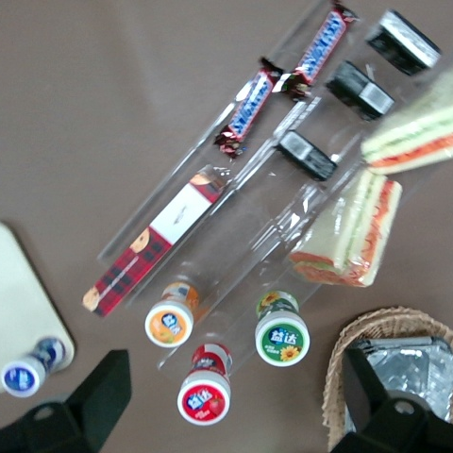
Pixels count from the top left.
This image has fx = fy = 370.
1. Suppose a check flags an error unless the sandwich sits right of the gripper from the camera's view. Would the check pass?
Yes
2. If sunlight bounced off a mirror at the sandwich and landed on the orange-red wedge, which way in the frame would the reflected light travel, right or left?
Left
3. If the goal is to get the orange-red wedge farther from the photo's vertical midline, should I tap its left or right side?
Left
